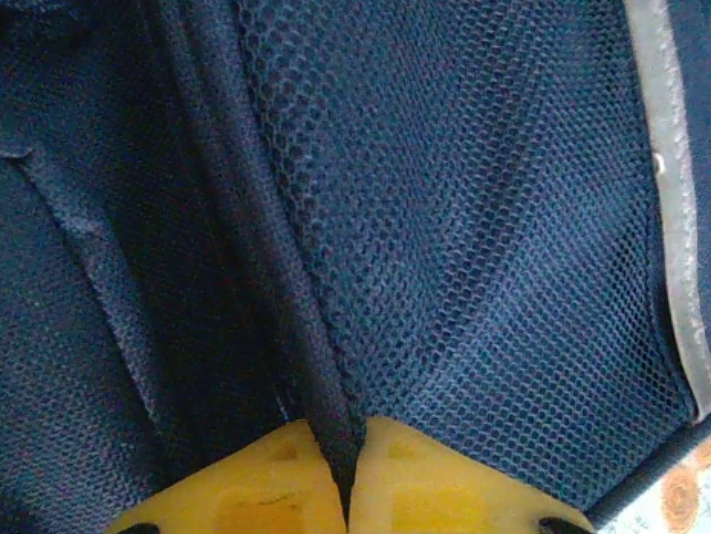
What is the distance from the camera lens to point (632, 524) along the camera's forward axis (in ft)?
0.99

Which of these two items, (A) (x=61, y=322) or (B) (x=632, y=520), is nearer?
(A) (x=61, y=322)

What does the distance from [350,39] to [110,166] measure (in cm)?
4.3

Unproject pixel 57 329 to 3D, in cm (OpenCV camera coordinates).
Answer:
(-4.4, 0.9, 8.7)

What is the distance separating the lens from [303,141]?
0.08 m

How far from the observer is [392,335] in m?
0.09

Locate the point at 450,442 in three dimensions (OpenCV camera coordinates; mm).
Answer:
(15, 29, 99)

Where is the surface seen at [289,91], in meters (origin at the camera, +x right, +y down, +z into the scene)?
(-0.008, -0.023, 0.075)

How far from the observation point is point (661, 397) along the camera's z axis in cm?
12.9

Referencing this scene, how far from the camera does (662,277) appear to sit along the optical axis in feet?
0.42

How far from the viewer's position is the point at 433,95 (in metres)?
0.09

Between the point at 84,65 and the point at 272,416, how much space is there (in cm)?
6.4

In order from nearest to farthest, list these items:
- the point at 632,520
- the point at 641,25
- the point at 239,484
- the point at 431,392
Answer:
the point at 239,484
the point at 431,392
the point at 641,25
the point at 632,520

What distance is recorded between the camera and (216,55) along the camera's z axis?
0.07 m

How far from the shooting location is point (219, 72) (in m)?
0.07

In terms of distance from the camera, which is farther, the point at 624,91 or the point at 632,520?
the point at 632,520

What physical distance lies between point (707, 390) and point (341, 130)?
106mm

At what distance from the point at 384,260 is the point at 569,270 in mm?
45

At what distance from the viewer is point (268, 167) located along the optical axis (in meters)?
0.08

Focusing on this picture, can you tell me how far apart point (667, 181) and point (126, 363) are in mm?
111

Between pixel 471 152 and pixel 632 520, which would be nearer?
pixel 471 152

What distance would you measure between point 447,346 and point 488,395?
0.048 feet

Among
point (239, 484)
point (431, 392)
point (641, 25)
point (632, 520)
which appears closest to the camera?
point (239, 484)
